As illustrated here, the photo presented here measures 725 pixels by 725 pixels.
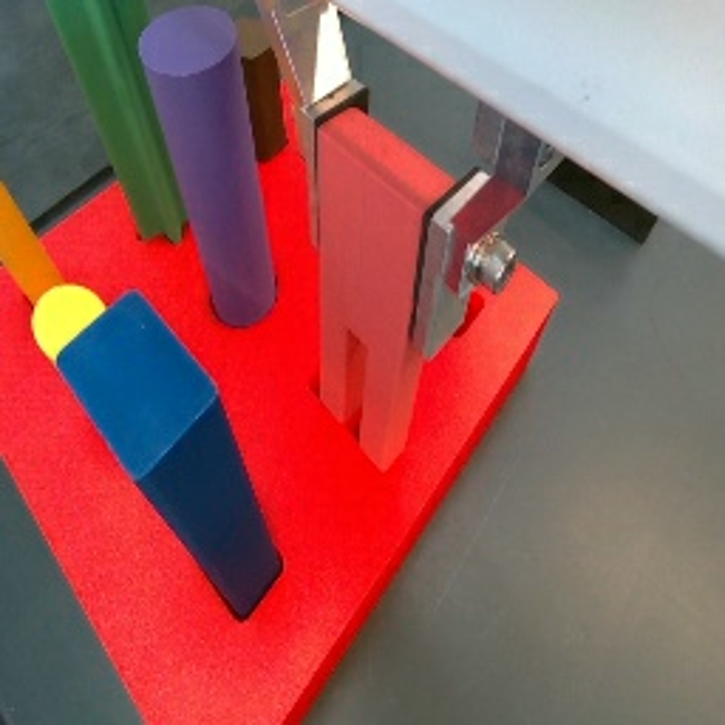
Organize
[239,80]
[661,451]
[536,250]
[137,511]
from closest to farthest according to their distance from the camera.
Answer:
[239,80], [137,511], [661,451], [536,250]

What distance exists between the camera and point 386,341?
14.2 centimetres

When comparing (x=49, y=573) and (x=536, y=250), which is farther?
(x=536, y=250)

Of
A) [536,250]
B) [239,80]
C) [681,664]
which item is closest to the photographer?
[239,80]

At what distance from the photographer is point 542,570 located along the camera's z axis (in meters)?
0.223

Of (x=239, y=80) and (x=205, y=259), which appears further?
(x=205, y=259)

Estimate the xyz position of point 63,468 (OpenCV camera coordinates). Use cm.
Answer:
(-12.6, 3.4, 19.1)

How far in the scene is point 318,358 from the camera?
21.6 centimetres

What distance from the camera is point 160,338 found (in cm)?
9.5

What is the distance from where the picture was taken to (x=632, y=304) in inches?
11.62

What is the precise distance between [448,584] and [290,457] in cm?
9.5

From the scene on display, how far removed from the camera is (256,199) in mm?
184

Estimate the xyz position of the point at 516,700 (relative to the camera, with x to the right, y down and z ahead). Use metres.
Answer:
(0.074, 0.114, 0.200)

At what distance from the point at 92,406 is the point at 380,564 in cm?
12.1

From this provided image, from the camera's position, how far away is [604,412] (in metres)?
0.261

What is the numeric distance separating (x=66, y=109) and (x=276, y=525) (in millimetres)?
295

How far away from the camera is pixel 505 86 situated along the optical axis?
7.4cm

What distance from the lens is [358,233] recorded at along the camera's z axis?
129 millimetres

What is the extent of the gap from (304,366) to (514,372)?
10.6 cm

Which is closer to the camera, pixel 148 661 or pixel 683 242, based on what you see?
pixel 148 661

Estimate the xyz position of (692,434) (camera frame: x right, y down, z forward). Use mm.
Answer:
(197, 30, 256)

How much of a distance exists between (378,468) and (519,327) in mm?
93

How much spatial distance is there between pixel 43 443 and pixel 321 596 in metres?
0.134
